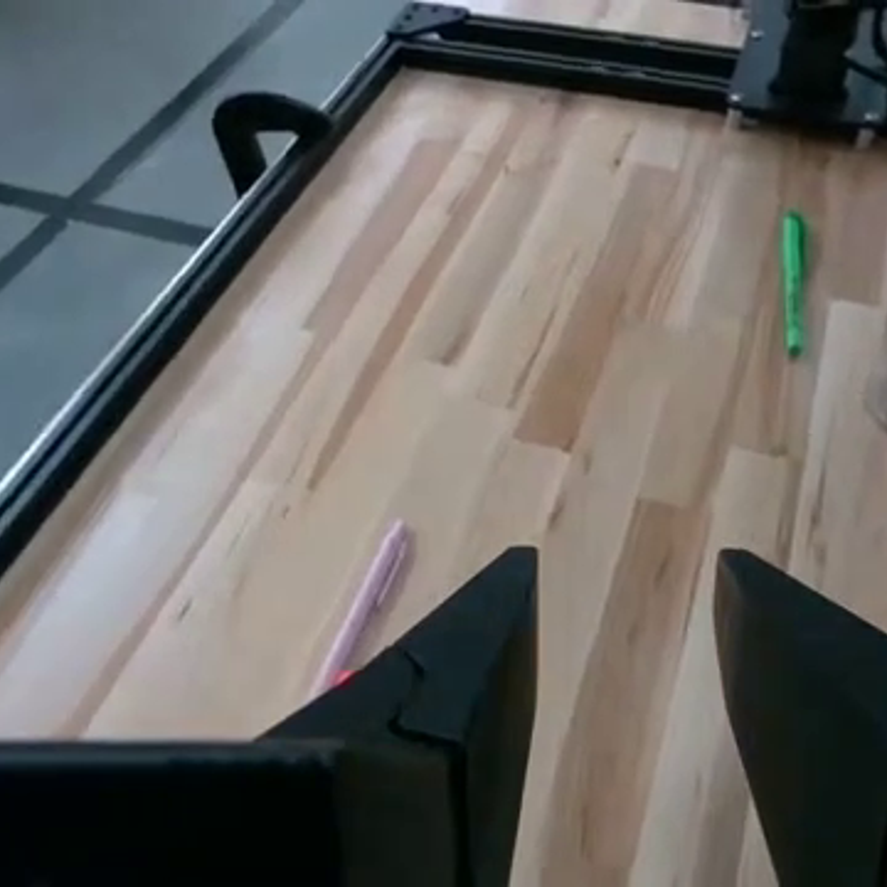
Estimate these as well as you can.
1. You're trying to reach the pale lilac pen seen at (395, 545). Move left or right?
left
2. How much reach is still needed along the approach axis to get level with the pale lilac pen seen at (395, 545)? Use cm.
about 29.5 cm
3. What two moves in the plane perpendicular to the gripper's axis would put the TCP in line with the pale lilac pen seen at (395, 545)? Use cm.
left: 10.5 cm; down: 14.2 cm
